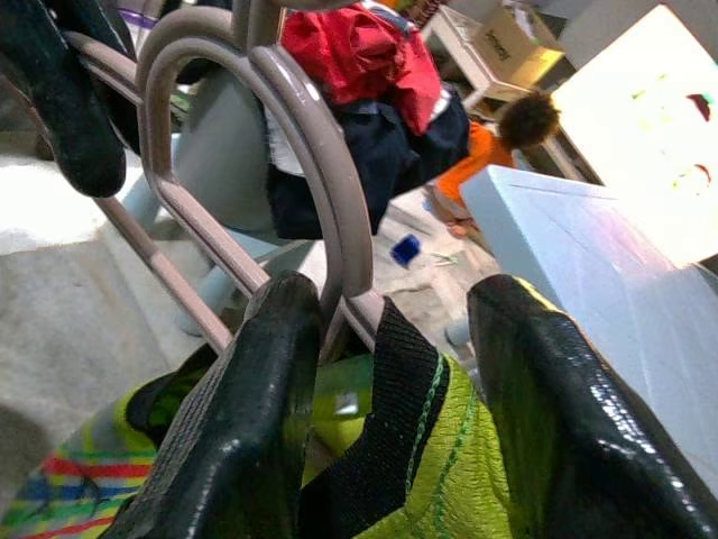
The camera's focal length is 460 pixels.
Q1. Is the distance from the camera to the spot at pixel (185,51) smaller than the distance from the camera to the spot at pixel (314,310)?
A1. no

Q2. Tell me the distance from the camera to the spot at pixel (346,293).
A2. roughly 10.0 cm

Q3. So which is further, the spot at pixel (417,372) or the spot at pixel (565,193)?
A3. the spot at pixel (565,193)

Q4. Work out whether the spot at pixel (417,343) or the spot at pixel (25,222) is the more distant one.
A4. the spot at pixel (25,222)

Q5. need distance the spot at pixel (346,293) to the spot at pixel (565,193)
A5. roughly 59.2 cm

